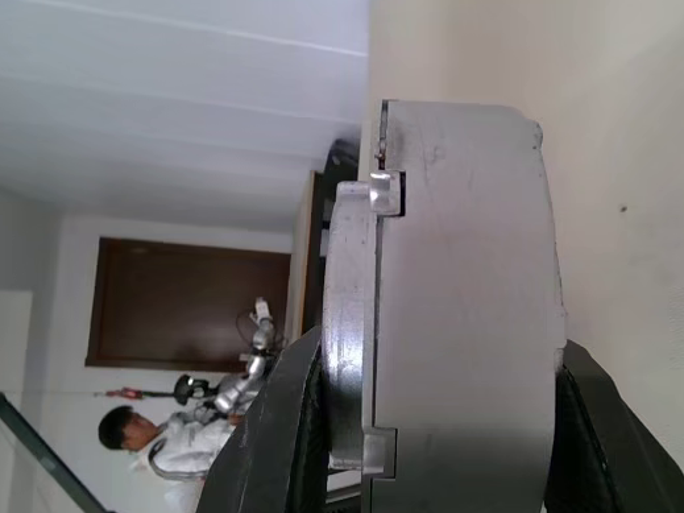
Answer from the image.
Q1. Of pixel [675, 281] and the motor housing near [460, 332], which sits deeper in the scene?
Options: the motor housing near [460, 332] | pixel [675, 281]
A1. pixel [675, 281]

Q2. Range to pixel [618, 75]?
Options: 21.4 centimeters | 14.6 centimeters | 9.9 centimeters
A2. 21.4 centimeters

Q3. How far is pixel [522, 362] from me, looking through this camera?
Options: 32.4 centimeters | 6.9 centimeters | 3.2 centimeters | 15.0 centimeters
A3. 6.9 centimeters

